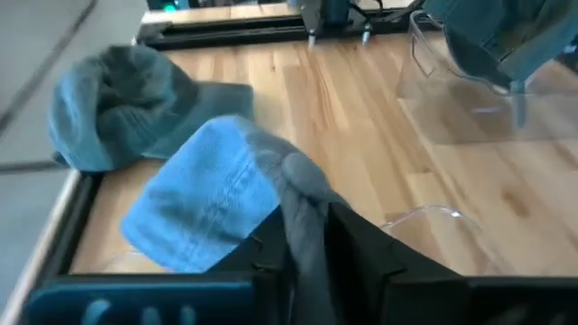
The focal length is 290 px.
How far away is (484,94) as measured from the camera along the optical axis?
455 millimetres

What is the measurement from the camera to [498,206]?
32.5 cm

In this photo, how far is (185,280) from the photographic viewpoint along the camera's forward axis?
1.37 inches

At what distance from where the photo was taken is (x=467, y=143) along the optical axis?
1.273 ft

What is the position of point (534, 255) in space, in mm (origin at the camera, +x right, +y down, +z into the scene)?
(242, 90, 288)

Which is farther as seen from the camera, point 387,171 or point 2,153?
point 2,153

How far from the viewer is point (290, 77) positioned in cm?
49.0

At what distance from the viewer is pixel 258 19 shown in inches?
23.33

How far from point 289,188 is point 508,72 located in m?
0.326

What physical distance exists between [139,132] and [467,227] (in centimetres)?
38.2

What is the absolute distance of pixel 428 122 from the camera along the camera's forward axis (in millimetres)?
414

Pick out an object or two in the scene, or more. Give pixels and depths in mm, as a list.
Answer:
- blue-lined brim (203, 195): 127 mm

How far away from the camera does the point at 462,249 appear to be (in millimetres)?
293

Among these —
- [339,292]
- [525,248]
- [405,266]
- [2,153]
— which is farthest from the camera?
[2,153]

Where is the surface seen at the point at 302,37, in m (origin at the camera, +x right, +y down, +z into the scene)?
(0.023, -0.249, 0.568)

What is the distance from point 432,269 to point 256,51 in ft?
1.795

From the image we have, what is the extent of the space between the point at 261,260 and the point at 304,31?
1.884ft

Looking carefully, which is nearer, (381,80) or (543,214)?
(543,214)
